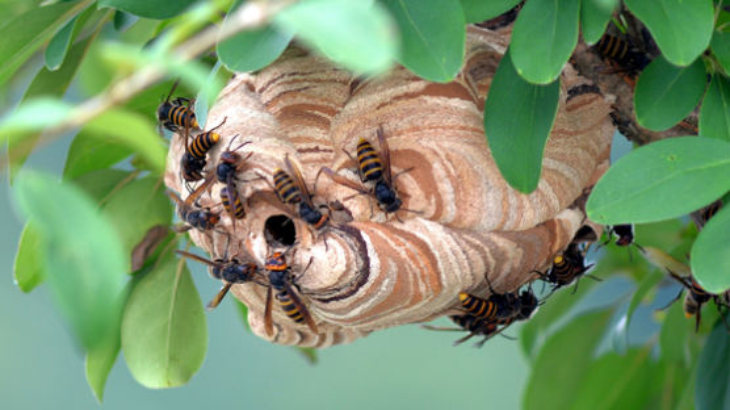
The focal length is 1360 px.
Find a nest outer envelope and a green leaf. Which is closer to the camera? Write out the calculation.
Nest outer envelope: pixel (433, 188), depth ≈ 49.2 cm
Green leaf: pixel (76, 254), depth ≈ 29.7 cm
Compare the depths: 29.7 < 49.2
Closer to the camera: green leaf
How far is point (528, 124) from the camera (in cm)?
44.3
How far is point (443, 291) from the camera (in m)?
0.493
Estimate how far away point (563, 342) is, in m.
0.719
